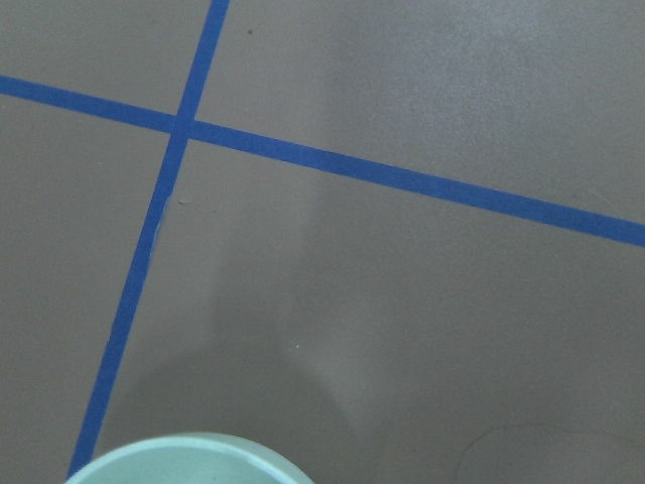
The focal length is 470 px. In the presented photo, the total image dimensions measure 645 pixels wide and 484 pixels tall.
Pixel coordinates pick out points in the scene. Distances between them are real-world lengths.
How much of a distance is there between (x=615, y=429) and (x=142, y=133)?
0.869 ft

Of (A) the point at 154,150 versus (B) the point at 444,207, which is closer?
(B) the point at 444,207

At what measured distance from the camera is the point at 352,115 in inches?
9.04

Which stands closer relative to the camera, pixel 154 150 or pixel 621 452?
pixel 621 452

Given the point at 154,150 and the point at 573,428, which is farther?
the point at 154,150

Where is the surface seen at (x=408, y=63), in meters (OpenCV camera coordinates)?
(0.042, -0.087, 0.229)

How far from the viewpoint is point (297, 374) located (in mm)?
221

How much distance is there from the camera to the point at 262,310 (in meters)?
0.226

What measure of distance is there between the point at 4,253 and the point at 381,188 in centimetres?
20.0

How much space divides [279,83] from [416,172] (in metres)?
0.083

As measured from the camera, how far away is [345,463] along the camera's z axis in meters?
0.214

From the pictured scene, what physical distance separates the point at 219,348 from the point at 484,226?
0.457 ft

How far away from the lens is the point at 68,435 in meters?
0.231

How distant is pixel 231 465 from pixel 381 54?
0.205m

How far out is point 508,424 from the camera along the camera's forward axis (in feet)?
0.681

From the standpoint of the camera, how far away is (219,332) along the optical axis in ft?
0.745

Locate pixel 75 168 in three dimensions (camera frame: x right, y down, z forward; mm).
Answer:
(-131, -38, 245)

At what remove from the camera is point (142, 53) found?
0.809 feet

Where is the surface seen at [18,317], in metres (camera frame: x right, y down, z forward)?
(-0.158, 0.040, 0.241)

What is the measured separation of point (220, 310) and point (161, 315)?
3.0cm

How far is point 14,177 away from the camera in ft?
0.816
